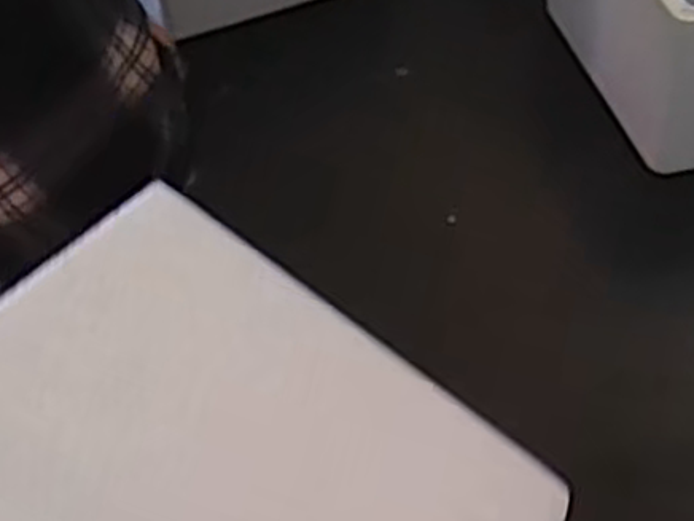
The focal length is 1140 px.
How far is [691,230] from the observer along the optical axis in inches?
30.14

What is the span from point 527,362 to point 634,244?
122 mm

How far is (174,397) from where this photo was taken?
25.9 cm

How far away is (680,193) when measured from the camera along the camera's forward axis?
0.789 meters

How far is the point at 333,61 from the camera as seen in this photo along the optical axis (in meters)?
0.907

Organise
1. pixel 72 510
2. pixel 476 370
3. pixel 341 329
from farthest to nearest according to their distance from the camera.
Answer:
1. pixel 476 370
2. pixel 341 329
3. pixel 72 510

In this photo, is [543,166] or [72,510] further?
[543,166]

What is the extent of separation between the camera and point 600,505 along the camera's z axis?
2.145 ft

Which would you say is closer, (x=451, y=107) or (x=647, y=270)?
(x=647, y=270)

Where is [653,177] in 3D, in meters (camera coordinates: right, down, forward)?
(0.213, -0.058, 0.801)

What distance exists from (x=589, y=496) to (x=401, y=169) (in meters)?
0.269

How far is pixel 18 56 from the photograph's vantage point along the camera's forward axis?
17.69 inches

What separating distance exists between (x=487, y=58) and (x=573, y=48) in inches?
2.72

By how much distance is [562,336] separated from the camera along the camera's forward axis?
706 millimetres

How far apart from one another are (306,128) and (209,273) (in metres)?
0.565

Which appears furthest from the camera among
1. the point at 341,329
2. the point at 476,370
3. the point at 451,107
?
the point at 451,107

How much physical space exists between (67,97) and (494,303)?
1.104 feet

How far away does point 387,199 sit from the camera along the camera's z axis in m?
0.782

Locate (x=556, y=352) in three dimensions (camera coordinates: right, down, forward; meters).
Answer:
(0.127, 0.056, 0.701)

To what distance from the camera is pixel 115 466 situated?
0.243m

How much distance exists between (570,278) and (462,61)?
0.243 metres

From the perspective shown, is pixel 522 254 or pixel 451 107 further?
pixel 451 107

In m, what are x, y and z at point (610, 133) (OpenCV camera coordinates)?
(0.191, -0.093, 0.831)
